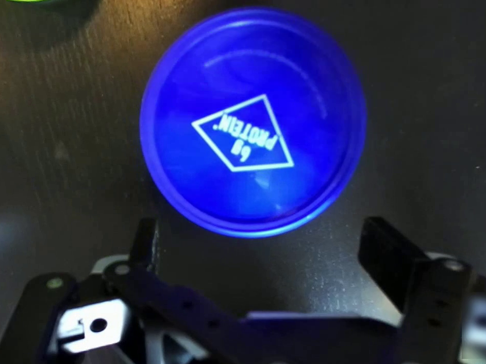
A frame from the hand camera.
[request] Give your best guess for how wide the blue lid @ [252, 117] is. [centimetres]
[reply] 8.5 cm
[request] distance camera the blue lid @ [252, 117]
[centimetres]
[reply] 14.5 cm
